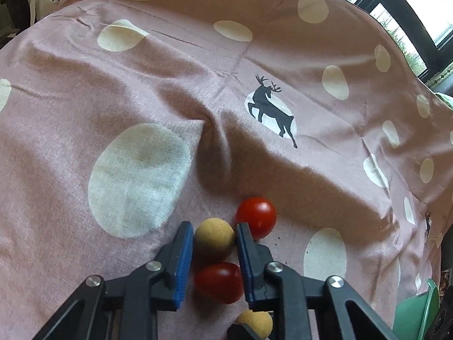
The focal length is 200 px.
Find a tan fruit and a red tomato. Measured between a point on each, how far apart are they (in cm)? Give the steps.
Tan fruit: at (215, 234), depth ≈ 11.3 cm
Red tomato: at (256, 216), depth ≈ 12.9 cm
Offset across the image ≈ 2.8 cm
Depth offset = 12.9 - 11.3 = 1.6 cm
Straight-line distance = √(offset across the image² + depth offset²) = √(2.8² + 1.6²) = 3.2 cm
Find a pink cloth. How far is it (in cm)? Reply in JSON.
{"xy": [61, 101], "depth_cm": 12.1}
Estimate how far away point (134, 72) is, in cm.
15.8
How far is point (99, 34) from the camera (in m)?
0.16
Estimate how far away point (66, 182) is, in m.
0.10
